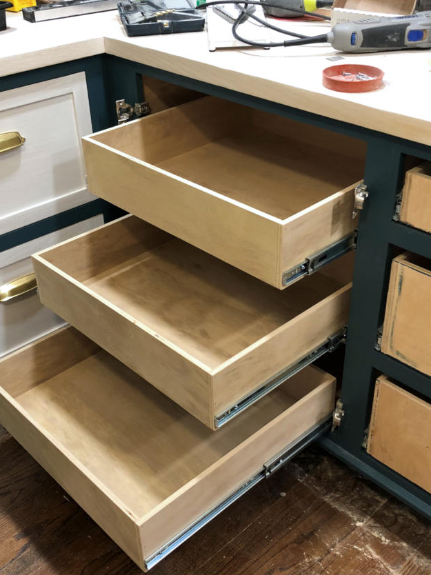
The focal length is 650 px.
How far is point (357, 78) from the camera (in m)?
1.003
